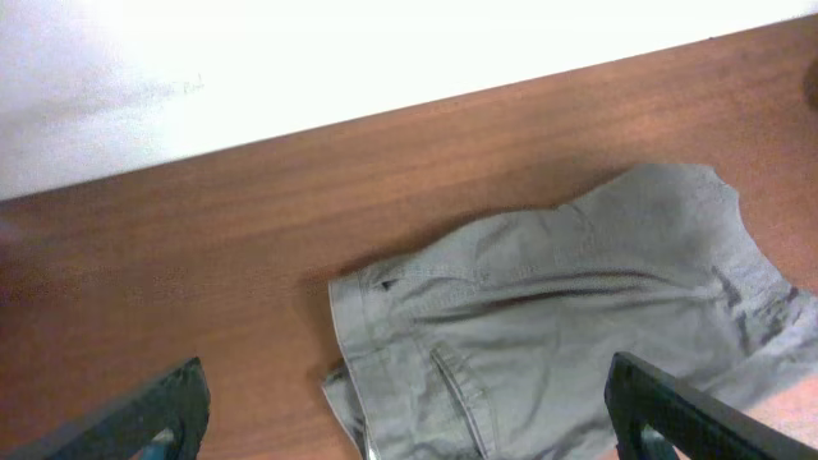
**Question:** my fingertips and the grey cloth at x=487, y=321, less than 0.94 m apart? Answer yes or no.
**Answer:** Yes

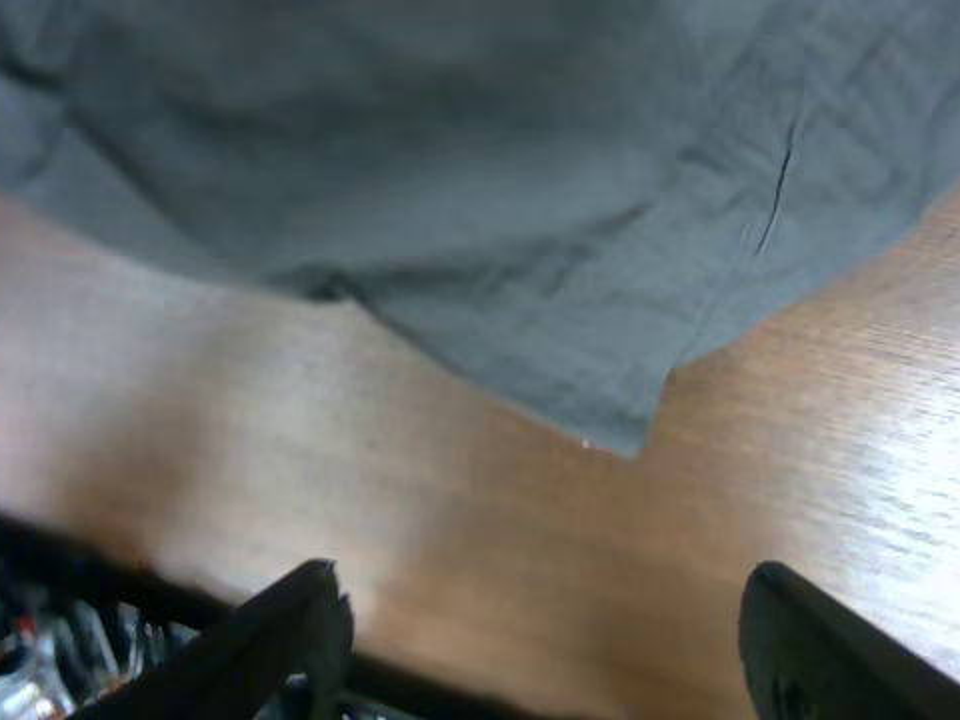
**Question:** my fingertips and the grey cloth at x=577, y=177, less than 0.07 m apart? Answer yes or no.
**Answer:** No

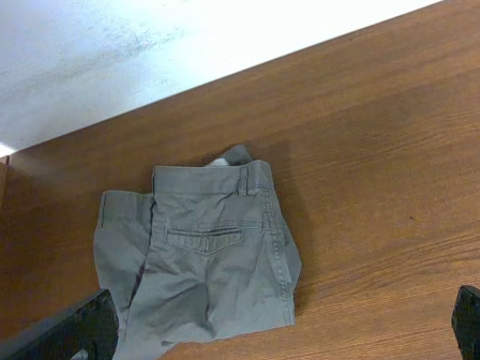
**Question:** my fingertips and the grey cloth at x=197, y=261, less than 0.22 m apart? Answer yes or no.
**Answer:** No

